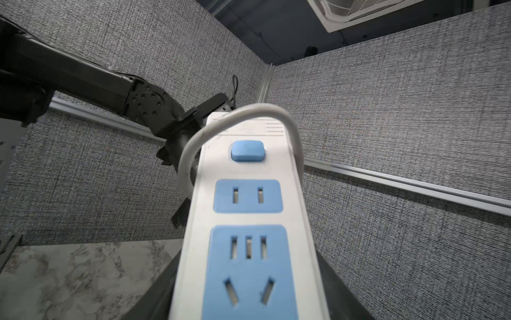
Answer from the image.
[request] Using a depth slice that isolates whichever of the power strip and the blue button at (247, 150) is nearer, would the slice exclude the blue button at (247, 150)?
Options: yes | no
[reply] yes
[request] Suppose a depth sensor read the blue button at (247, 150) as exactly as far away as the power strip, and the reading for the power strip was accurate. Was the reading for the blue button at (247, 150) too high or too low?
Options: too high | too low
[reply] too low
